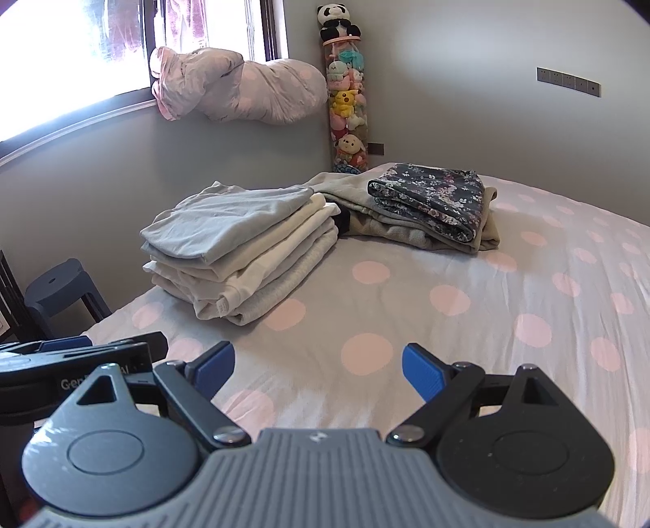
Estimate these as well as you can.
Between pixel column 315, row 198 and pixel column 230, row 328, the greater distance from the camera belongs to pixel column 315, row 198.
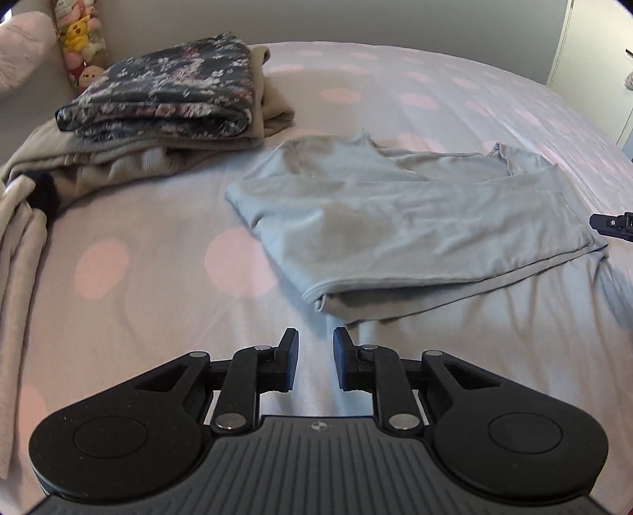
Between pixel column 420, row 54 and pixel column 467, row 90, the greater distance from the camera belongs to pixel column 420, row 54.
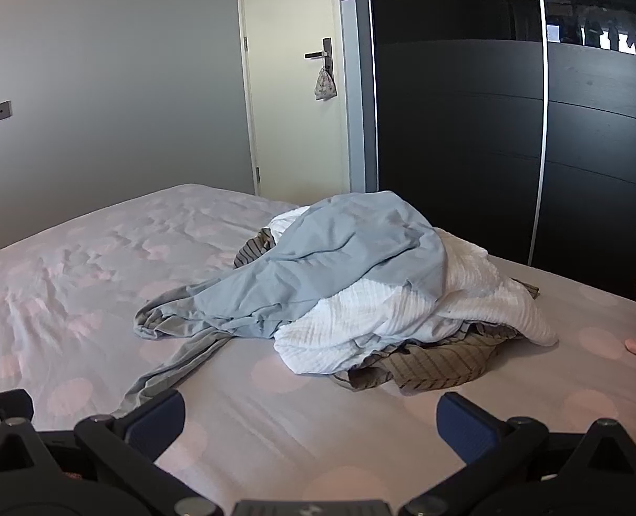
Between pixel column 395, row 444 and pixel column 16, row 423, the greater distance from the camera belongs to pixel column 395, row 444.
